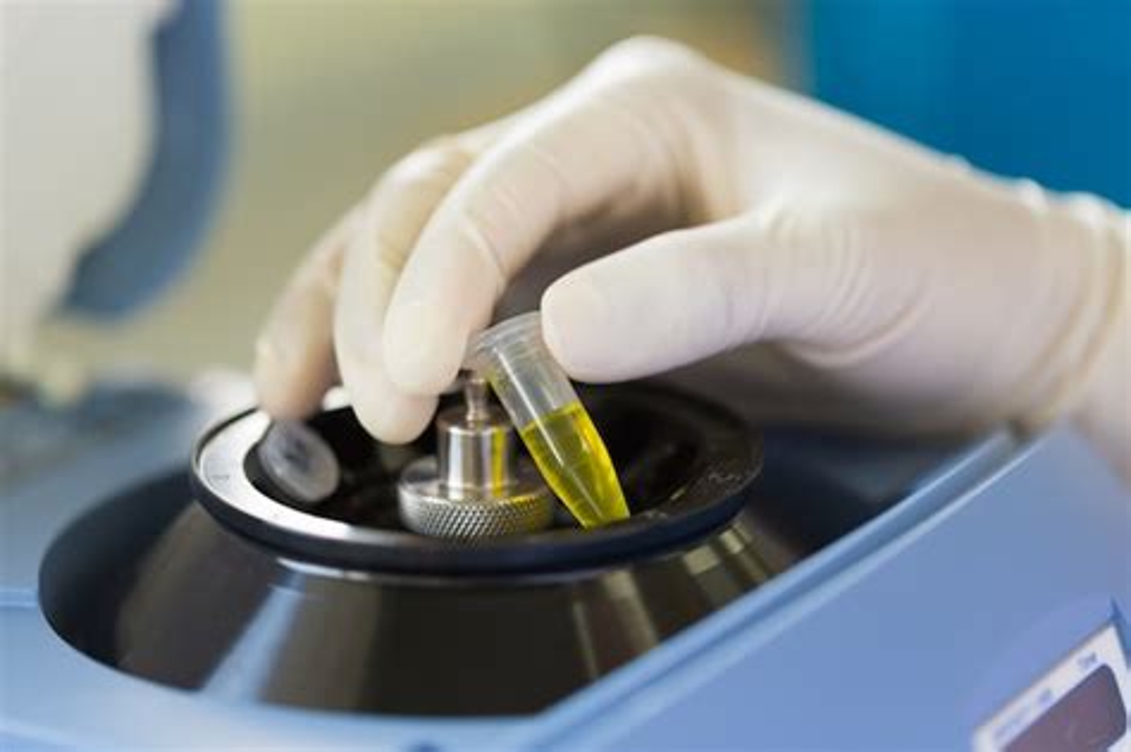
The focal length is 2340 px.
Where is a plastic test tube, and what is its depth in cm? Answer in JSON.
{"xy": [549, 418], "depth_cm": 39.5}
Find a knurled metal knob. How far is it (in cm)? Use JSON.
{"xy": [473, 478], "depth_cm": 40.2}
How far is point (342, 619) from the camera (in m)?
0.362
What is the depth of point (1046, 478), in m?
0.416
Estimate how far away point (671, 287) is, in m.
0.412
